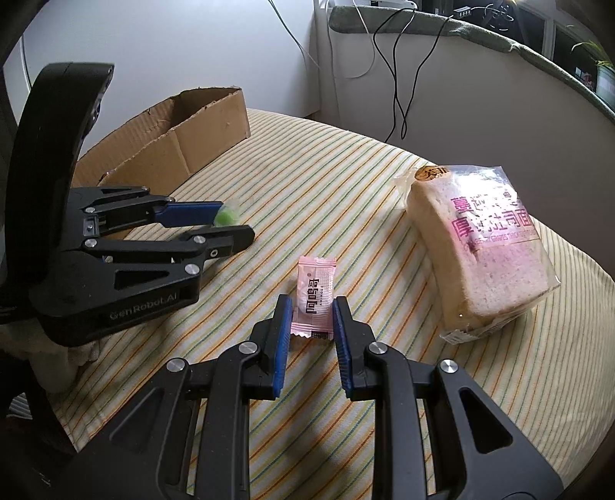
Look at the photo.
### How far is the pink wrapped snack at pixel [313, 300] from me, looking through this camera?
123 mm.

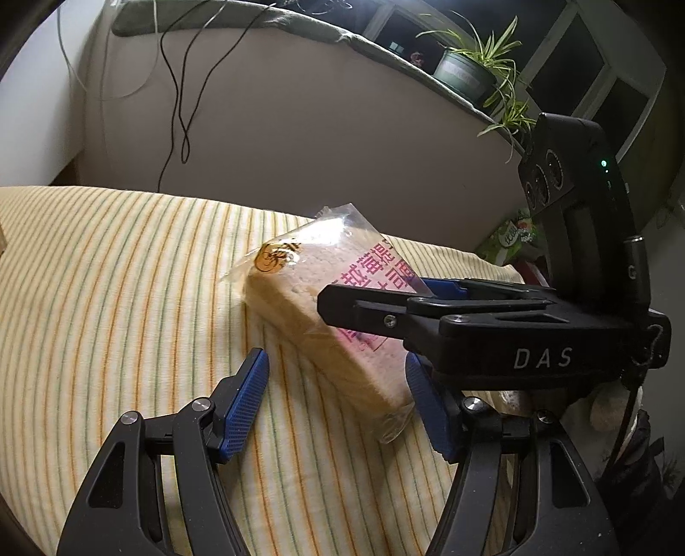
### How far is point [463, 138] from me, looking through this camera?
485 mm.

